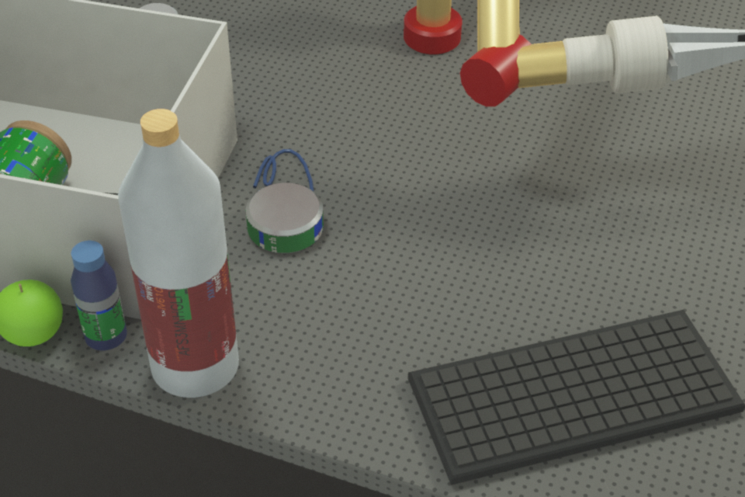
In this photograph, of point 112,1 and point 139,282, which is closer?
point 139,282

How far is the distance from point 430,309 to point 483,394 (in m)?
0.14

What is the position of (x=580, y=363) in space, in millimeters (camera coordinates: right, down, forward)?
(206, 113, 1181)

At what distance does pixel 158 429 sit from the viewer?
2.29 metres

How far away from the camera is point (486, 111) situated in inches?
58.62

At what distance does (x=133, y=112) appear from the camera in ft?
4.75

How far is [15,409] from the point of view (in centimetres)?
231.5

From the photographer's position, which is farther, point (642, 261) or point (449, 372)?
point (642, 261)

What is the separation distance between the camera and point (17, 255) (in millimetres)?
1216

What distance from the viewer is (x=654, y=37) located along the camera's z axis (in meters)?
1.24

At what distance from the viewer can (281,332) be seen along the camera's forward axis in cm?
122.8

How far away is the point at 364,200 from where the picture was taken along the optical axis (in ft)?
4.50

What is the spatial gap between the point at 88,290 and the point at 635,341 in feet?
1.78

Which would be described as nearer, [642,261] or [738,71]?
[642,261]

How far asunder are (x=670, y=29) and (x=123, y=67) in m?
0.63

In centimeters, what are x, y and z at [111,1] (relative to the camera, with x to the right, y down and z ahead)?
(-36.2, -34.3, 165.4)

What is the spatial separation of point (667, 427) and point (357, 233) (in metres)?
0.40

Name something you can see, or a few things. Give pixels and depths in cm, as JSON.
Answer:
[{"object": "bottle", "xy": [97, 297], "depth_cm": 115.4}]
